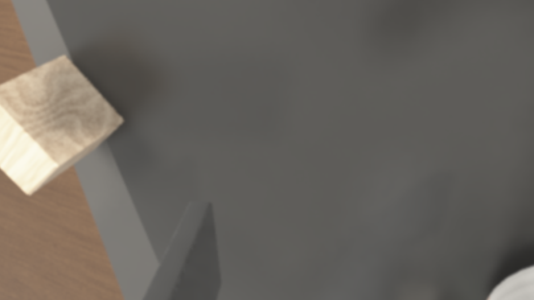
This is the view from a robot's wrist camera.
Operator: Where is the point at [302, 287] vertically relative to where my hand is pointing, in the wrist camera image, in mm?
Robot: down: 85
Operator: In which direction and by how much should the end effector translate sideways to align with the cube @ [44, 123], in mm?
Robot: left: 114
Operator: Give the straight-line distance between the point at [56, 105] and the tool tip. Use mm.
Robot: 138
